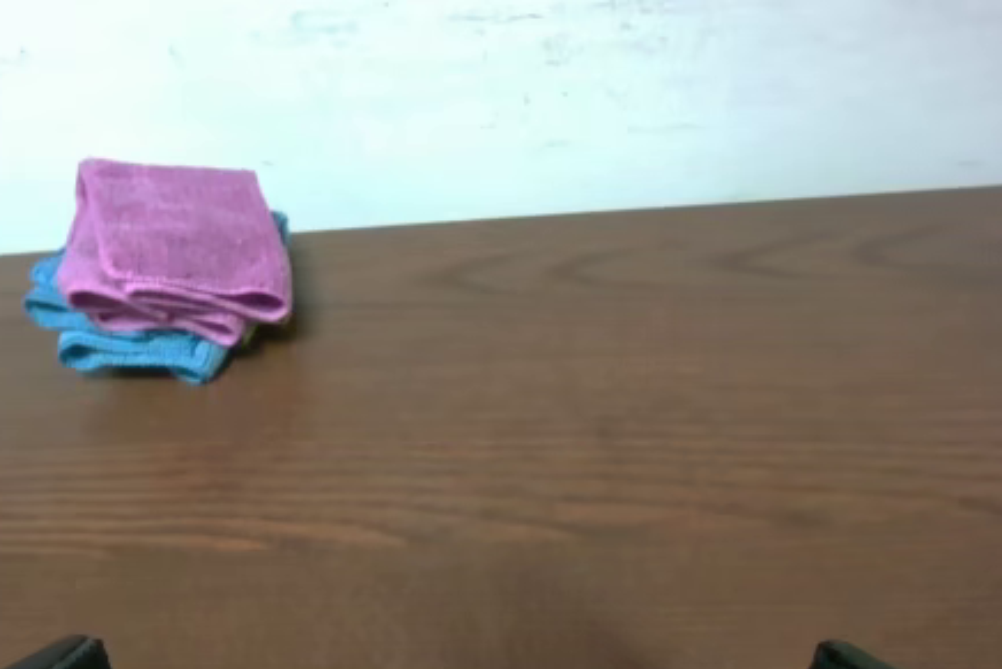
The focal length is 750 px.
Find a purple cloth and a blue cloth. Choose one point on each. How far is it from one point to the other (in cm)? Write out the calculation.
Purple cloth: pixel (175, 263), depth ~ 41.8 cm
Blue cloth: pixel (93, 348), depth ~ 43.5 cm
Gap across the image ~ 7.2 cm
Depth gap = 43.5 - 41.8 = 1.7 cm
Total distance = sqrt(gap across the image**2 + depth gap**2) = sqrt(7.2**2 + 1.7**2) = 7.4 cm
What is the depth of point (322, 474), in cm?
37.4
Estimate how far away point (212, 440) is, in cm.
40.5
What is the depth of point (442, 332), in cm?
47.7
